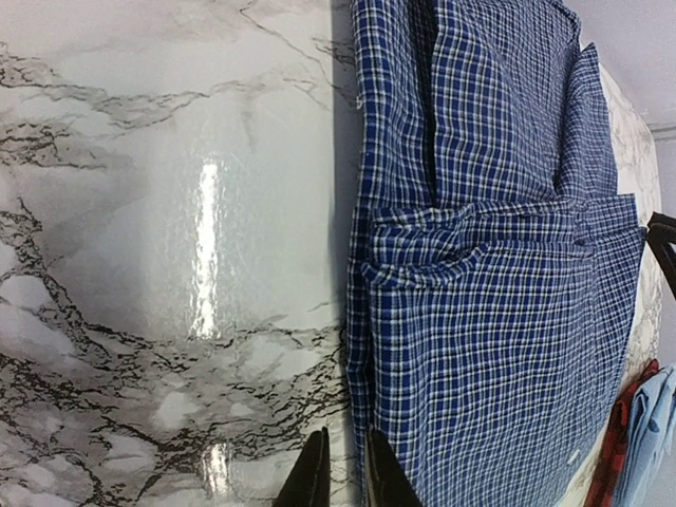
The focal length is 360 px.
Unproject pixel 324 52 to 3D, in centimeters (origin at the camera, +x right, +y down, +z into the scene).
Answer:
(-0.8, -8.5, 12.8)

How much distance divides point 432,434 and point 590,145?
24.2cm

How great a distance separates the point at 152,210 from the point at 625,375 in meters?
0.523

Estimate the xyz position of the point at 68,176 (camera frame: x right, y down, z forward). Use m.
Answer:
(-0.084, -0.026, 0.084)

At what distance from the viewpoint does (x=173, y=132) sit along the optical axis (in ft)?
0.331

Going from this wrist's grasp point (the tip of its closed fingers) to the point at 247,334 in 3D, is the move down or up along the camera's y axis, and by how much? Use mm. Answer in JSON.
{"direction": "up", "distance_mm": 28}

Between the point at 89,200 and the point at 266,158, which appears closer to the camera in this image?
the point at 89,200

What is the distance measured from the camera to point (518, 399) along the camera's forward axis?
16.4 centimetres

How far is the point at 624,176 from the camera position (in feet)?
1.085

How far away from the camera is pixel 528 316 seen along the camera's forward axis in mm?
163

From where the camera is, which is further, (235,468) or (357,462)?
(357,462)

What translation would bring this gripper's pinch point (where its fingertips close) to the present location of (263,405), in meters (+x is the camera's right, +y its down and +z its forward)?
(-0.030, -0.002, 0.024)

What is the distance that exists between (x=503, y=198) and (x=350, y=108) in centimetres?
8.0

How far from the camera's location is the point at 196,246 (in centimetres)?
10.6

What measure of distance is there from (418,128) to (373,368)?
9.6cm

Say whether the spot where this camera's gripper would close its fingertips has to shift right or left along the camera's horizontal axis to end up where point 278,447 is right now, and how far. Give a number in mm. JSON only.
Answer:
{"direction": "left", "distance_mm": 26}

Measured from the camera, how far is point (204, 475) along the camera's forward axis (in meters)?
0.105

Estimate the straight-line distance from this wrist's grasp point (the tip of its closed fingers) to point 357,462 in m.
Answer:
0.055

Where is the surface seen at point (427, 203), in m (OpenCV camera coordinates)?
(0.033, -0.023, 0.138)

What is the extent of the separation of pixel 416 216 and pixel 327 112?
53 millimetres

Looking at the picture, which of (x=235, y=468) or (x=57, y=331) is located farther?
(x=235, y=468)

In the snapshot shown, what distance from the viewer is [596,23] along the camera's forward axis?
276 millimetres

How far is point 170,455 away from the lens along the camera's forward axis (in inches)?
3.91

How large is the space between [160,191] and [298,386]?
0.082m

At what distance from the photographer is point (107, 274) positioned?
9.1cm
